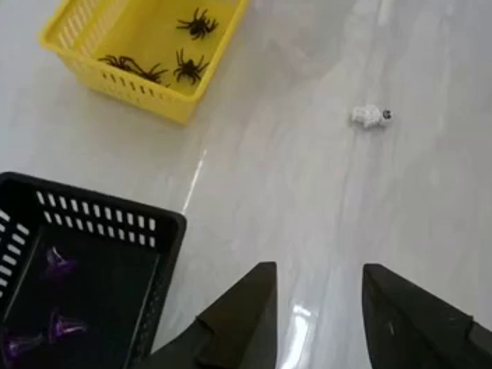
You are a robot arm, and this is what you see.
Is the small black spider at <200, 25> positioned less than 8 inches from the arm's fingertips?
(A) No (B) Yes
(A)
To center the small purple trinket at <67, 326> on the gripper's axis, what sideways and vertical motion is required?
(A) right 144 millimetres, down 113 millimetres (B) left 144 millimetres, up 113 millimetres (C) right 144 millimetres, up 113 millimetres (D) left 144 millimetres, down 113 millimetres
(D)
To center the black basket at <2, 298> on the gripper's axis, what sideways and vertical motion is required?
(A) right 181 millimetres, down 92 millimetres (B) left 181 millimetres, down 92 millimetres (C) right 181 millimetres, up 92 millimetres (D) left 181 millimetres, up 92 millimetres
(B)
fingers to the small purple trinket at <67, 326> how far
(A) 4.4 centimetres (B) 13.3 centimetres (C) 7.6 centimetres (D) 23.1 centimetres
(D)
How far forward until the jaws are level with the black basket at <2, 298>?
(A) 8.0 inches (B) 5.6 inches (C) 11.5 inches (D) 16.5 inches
(B)
